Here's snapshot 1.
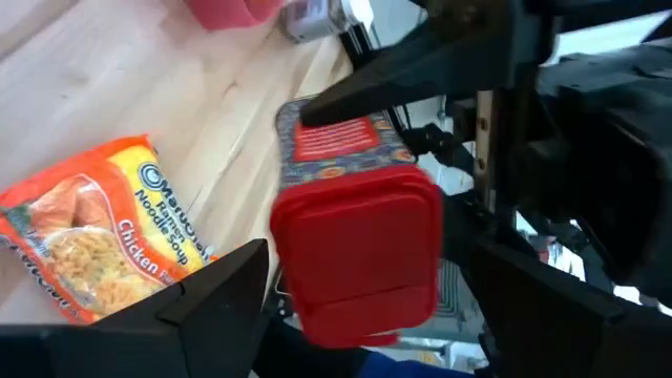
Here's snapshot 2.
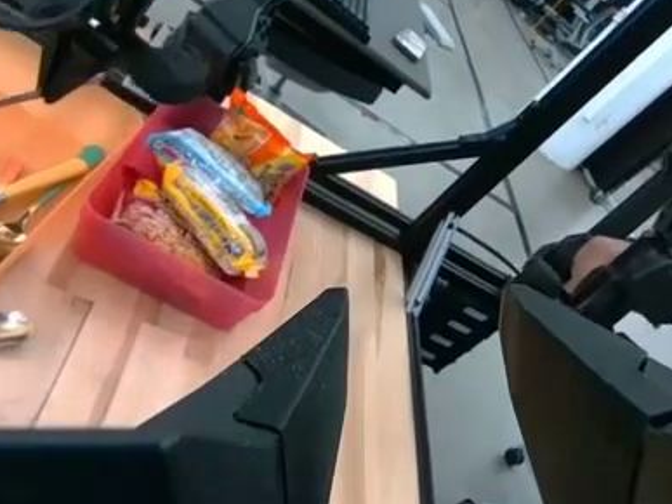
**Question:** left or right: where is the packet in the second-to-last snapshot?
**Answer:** left

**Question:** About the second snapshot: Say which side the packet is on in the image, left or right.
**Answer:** left

